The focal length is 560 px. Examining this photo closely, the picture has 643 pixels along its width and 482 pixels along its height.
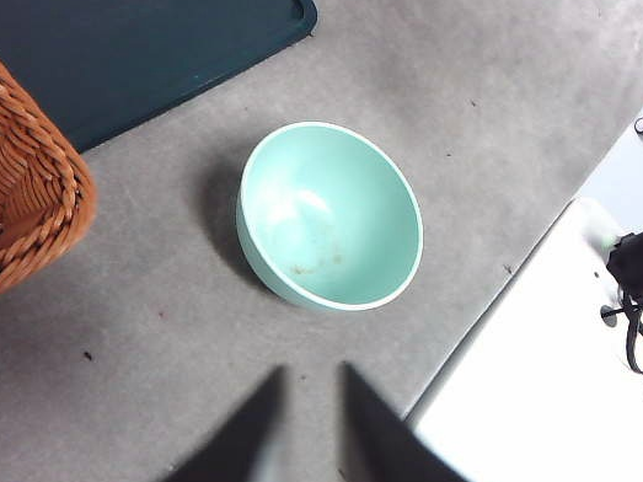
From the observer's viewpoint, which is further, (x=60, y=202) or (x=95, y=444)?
(x=95, y=444)

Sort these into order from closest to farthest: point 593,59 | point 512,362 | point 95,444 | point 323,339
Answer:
point 95,444 < point 323,339 < point 512,362 < point 593,59

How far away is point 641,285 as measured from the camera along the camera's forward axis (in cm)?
48.5

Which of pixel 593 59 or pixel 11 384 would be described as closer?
pixel 11 384

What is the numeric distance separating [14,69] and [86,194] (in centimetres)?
12.6

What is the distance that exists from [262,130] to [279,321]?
139mm

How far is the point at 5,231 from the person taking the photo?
277 mm

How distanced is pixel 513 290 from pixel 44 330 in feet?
1.104

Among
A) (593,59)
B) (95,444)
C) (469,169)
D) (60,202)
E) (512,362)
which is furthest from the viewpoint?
(593,59)

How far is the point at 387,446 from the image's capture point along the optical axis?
0.085m

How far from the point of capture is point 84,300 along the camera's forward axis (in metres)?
0.298

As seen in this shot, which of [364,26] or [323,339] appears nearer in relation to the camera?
[323,339]

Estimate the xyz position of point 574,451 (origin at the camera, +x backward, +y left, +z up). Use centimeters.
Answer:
(-41.4, -18.6, -15.5)

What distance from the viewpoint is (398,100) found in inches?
18.62

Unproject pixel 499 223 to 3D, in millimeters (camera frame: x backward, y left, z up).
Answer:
(-471, -150, 15)

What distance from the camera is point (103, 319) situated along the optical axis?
0.299m

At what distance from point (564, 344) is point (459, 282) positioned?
107 millimetres

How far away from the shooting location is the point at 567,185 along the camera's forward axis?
1.756 ft

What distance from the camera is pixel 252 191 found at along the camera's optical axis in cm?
34.6

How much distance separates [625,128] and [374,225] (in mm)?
403

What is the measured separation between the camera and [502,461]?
38.1cm

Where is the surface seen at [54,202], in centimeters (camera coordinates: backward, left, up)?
(-25.4, 12.1, 1.8)

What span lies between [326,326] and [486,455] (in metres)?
0.141
